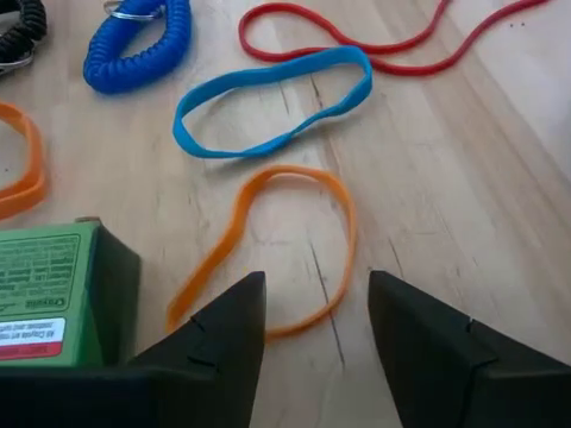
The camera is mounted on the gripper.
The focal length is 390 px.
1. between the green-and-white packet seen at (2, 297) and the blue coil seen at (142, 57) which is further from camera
the blue coil
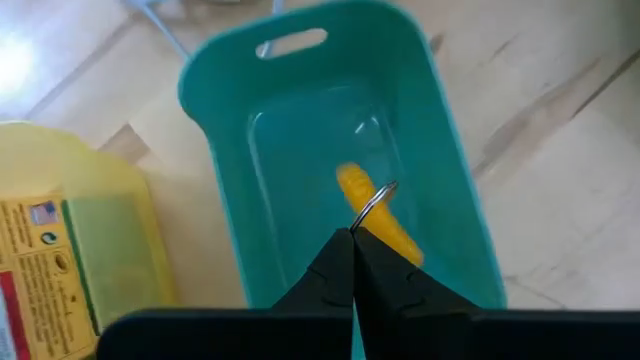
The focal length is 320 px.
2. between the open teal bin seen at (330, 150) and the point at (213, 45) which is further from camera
the open teal bin seen at (330, 150)
